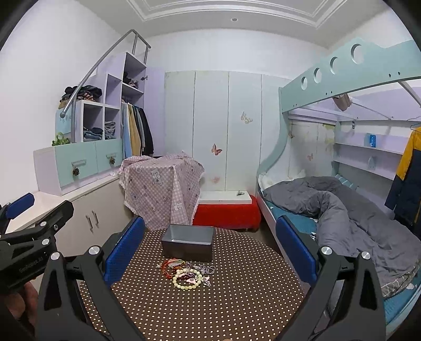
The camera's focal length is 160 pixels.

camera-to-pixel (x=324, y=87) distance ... 78.6 cm.
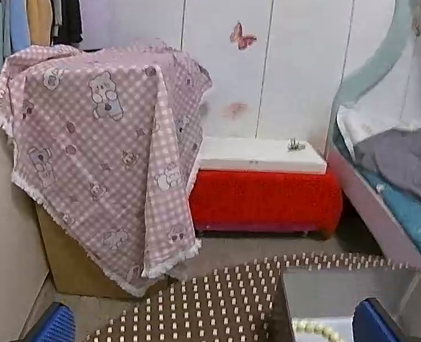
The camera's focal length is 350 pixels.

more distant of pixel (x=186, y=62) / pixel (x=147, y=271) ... Pixel (x=186, y=62).
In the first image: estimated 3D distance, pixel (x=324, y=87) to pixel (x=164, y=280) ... 131.0 cm.
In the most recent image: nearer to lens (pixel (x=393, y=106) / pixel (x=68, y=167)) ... Pixel (x=68, y=167).
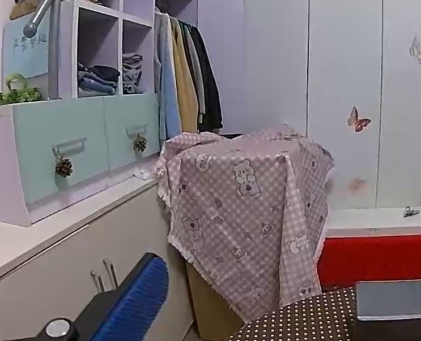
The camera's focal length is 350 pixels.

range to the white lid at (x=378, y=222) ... 155.1 cm.
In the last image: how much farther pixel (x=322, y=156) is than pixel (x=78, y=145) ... 64.0 cm.
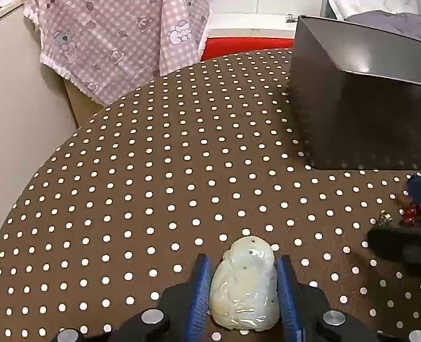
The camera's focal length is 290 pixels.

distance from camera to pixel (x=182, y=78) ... 24.5 cm.
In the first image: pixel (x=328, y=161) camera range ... 176.7 cm.
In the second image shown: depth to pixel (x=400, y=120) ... 165.5 cm.
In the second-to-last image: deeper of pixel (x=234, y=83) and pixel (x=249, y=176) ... Pixel (x=234, y=83).
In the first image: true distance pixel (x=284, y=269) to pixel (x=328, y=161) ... 203.2 cm.
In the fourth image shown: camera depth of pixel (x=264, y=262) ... 11.7 cm.
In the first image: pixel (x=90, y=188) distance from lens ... 82.1 cm.
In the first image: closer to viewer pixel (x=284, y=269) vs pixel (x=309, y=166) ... Pixel (x=284, y=269).
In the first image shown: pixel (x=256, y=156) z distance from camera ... 184.5 cm.
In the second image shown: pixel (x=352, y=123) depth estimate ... 154.7 cm.
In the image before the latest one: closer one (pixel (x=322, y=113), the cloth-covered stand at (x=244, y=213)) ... The cloth-covered stand at (x=244, y=213).
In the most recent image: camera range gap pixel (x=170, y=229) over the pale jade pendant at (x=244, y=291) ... 3.2 cm.
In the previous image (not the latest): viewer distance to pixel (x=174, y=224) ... 125.9 cm.
